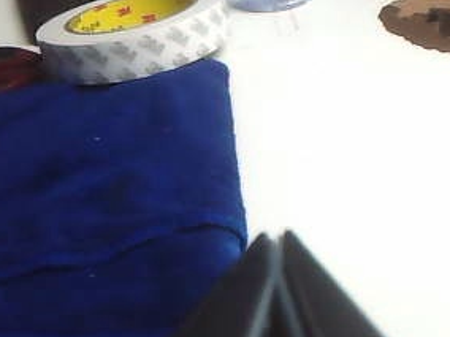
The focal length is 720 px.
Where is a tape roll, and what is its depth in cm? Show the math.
Position in the image: (140, 34)
Edges: (43, 55), (227, 14)
Span in pixels = sqrt((227 - 43)^2 + (55 - 14)^2) = 189 px
Physical span ≈ 11.1 cm
Depth = focal length * physical span / span in pixels = 720 * 11.1 / 189 = 42.3 cm
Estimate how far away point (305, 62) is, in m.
0.44
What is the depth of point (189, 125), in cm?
35.7
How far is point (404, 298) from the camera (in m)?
0.28
